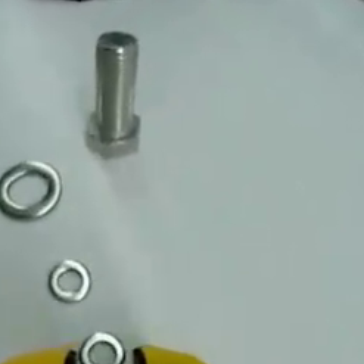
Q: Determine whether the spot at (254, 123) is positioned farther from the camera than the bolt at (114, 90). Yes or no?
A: Yes
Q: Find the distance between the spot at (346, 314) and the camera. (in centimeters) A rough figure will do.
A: The camera sees the spot at (346, 314) at a depth of 15 cm.
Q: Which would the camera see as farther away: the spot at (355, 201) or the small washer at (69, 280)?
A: Between the spot at (355, 201) and the small washer at (69, 280), the greater distance from the camera belongs to the spot at (355, 201).
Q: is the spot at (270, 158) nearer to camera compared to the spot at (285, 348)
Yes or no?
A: No
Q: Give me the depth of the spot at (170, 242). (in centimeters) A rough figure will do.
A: From where the picture was taken, the spot at (170, 242) is about 15 cm away.
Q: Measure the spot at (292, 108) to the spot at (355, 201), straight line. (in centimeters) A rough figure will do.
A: The spot at (292, 108) and the spot at (355, 201) sit about 9 cm from each other.
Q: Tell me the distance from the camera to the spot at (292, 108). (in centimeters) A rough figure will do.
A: The range from the camera to the spot at (292, 108) is 24 cm.
